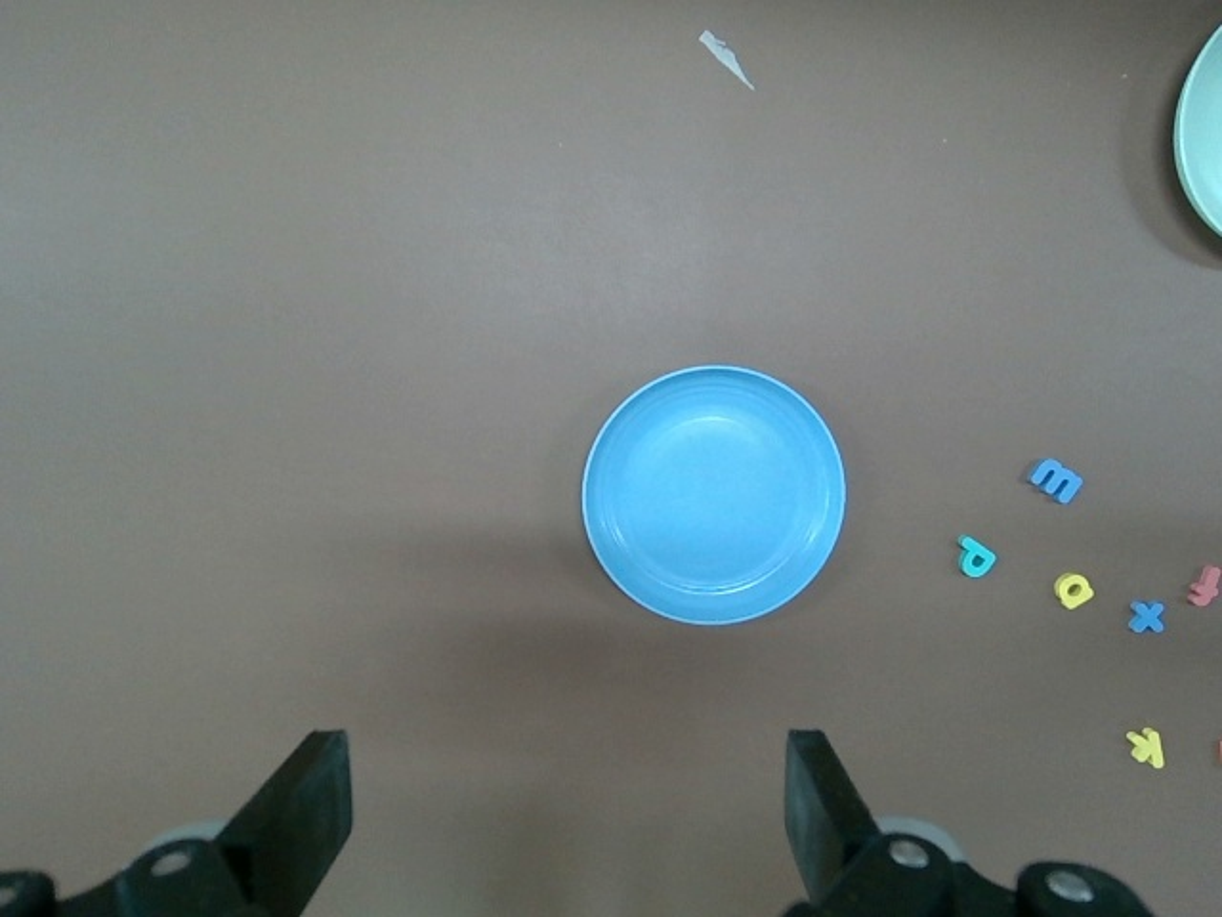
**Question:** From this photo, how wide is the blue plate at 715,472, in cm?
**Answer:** 19.6 cm

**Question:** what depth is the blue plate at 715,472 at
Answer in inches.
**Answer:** 22.5 in

